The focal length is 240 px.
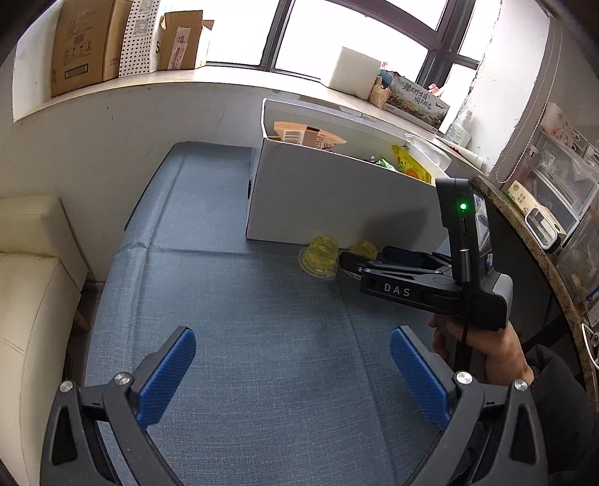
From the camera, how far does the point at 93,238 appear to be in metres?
0.51

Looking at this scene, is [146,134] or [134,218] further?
[146,134]

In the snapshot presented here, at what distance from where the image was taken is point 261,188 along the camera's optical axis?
219 mm

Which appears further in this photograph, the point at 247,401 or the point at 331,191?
the point at 331,191

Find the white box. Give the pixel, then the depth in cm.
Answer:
(337, 194), 23.3 cm

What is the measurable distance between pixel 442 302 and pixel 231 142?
0.46m

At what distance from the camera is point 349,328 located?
8.56 inches

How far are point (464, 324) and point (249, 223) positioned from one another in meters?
0.23

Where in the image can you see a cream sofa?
(27,301)

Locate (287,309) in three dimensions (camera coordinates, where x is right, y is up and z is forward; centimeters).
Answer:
(-1.2, -6.2, 21.5)

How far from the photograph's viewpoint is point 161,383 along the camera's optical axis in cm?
6.5

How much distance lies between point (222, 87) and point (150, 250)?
333mm

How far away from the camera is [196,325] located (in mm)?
177

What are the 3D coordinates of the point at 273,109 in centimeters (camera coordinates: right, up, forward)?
(-4.1, 21.8, 33.9)

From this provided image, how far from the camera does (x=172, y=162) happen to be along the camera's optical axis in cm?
34.6

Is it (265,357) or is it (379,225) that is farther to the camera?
(379,225)

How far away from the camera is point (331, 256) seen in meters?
0.25

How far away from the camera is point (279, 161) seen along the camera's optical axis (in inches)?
7.91

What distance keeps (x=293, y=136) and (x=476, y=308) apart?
0.724ft
